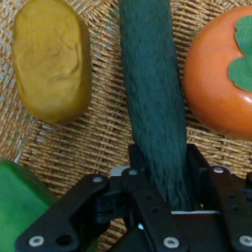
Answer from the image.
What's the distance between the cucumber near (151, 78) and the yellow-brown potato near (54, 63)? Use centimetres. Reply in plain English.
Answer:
Around 6 cm.
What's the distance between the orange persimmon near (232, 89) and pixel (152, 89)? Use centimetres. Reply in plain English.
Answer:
Around 4 cm.
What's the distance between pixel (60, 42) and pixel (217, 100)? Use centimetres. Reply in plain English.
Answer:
Around 11 cm.
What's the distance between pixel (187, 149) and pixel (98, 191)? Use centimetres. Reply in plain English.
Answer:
Around 7 cm.
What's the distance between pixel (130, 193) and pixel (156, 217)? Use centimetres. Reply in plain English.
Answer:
Around 2 cm.
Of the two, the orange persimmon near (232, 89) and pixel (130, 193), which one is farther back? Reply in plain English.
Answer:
The orange persimmon near (232, 89), I'd say.
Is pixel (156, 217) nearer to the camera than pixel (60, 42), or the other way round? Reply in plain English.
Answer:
That would be pixel (156, 217).
